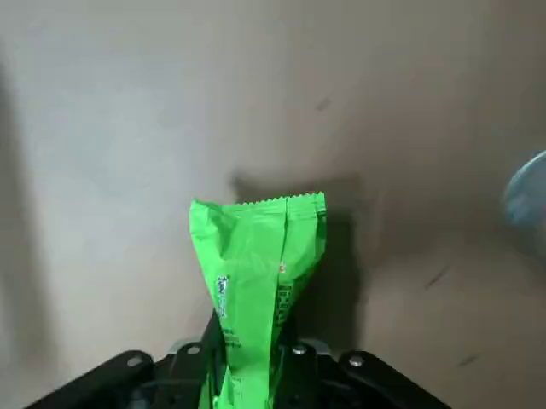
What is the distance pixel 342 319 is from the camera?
0.596 feet

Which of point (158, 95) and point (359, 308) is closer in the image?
point (158, 95)

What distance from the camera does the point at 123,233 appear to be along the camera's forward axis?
0.186 metres

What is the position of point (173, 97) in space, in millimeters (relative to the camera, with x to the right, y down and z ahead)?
(-46, -50, 151)

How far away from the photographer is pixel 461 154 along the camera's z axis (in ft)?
0.453

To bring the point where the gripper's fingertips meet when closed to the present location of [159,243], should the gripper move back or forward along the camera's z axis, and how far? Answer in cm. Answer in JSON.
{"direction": "forward", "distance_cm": 2.9}

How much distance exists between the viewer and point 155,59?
0.146 metres

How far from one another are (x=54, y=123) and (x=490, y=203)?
0.697 feet

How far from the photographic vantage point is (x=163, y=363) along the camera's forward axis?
0.105m

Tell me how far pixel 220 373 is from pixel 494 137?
14.3 centimetres

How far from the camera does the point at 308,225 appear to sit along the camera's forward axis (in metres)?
0.126

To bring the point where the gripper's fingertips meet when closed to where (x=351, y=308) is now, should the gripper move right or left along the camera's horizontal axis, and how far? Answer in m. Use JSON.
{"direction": "right", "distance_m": 0.050}

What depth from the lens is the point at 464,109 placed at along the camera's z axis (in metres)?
0.131

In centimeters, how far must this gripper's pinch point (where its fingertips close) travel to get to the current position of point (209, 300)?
4.8

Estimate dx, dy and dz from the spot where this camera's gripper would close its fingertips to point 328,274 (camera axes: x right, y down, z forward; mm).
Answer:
(37, -19, 17)

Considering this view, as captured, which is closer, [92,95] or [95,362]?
[92,95]

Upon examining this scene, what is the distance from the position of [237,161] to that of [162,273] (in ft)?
0.279

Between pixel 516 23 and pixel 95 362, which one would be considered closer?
pixel 516 23

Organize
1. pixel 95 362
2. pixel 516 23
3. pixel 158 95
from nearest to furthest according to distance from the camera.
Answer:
pixel 516 23 < pixel 158 95 < pixel 95 362

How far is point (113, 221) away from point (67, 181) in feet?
0.104

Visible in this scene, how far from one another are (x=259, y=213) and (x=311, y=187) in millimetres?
36

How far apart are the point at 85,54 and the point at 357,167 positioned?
0.442 feet

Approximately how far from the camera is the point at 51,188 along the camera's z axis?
18.3 cm

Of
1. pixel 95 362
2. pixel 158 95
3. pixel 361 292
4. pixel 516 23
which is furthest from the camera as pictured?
pixel 95 362

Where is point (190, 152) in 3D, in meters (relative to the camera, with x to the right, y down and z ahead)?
(-0.040, -0.026, 0.160)

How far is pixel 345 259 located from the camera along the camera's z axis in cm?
16.7

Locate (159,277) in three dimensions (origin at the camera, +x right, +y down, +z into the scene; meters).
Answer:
(-0.068, 0.042, 0.194)
